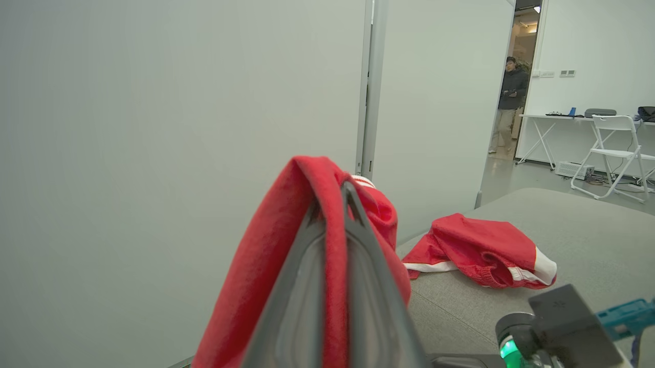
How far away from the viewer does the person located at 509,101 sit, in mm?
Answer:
3621 millimetres.
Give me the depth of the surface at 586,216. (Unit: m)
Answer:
0.735 metres.
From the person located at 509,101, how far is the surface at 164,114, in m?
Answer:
4.463 metres.
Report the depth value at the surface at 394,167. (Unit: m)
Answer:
0.904 metres.
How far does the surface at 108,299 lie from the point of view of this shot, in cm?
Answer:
44.4 centimetres.
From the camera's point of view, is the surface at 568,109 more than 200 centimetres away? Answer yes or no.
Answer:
Yes.
